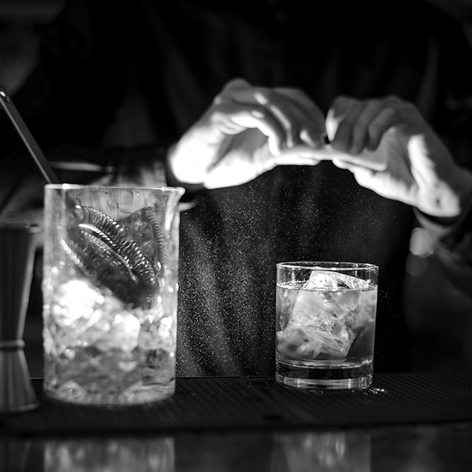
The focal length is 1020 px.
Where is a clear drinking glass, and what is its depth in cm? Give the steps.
Pixel: (111, 292)
Endpoints: (109, 404), (111, 187)
Size in pixels = √((111 - 109)² + (404 - 187)²) = 217 px
Physical size ≈ 15.0 cm
Distance from the camera = focal length · physical size / size in pixels = 1020 · 15.0 / 217 = 70.5 cm
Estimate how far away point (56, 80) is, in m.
0.92
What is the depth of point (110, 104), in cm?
92.9
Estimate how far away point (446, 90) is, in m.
0.96
